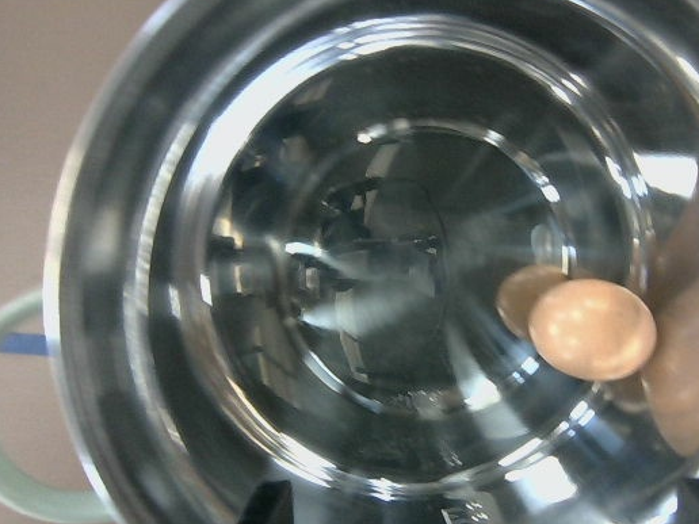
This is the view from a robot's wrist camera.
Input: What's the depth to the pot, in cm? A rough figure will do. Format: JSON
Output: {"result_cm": 26}
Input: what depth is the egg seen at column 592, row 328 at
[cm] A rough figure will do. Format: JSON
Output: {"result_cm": 25}
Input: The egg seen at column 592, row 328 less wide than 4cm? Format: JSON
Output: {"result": false}
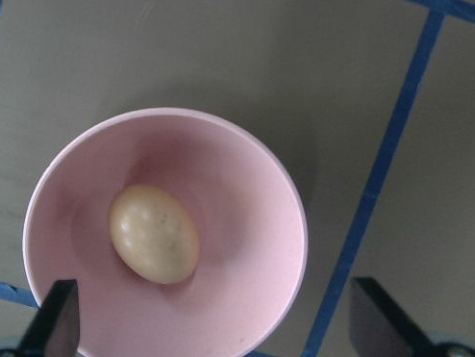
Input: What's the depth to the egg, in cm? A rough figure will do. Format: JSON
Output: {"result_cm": 24}
